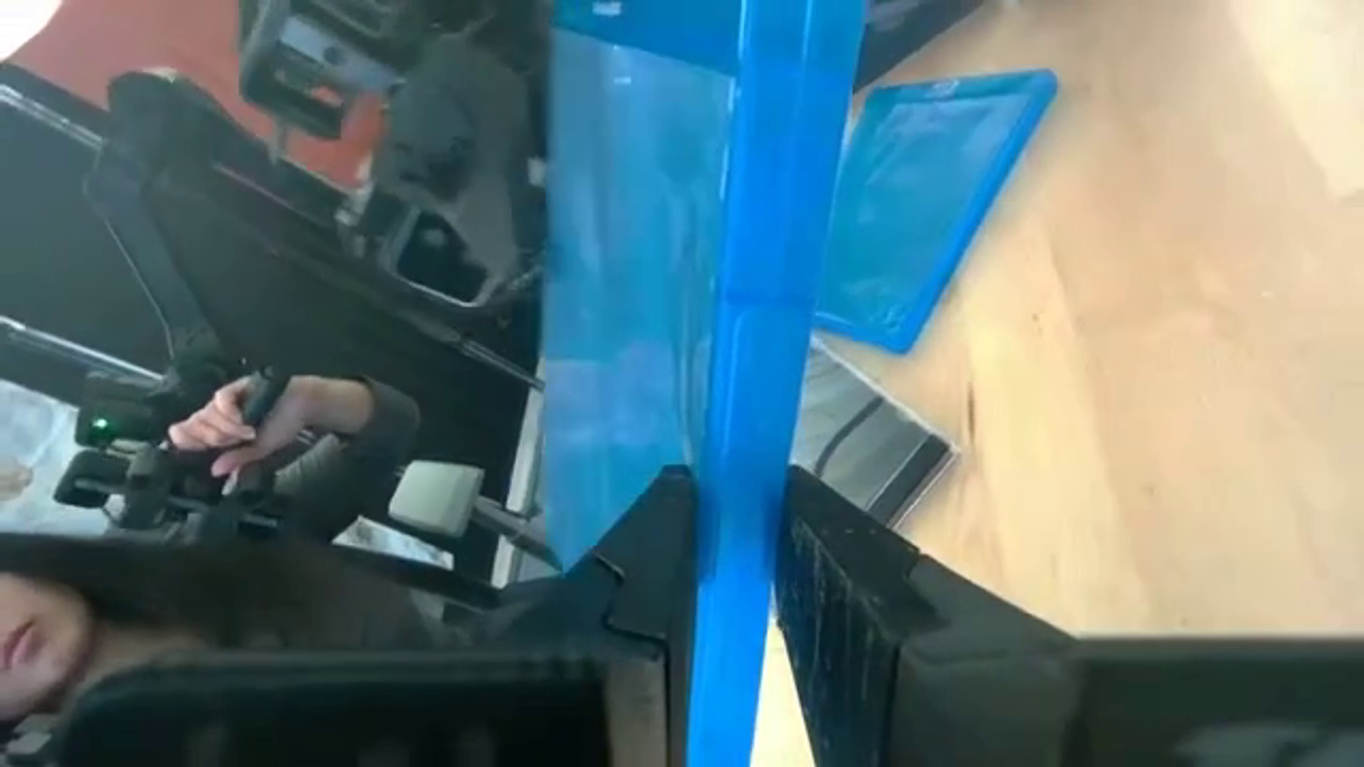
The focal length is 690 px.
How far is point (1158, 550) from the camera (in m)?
0.241
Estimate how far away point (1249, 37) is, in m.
0.296
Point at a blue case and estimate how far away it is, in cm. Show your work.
Location: (945, 131)
Edges: (829, 330), (972, 78)
Size in pixels = √((972 − 829)² + (330 − 78)²) = 290 px
True size ≈ 16.7 cm
Depth = focal length × true size / size in pixels = 690 × 16.7 / 290 = 39.7 cm
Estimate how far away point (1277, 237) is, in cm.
25.4
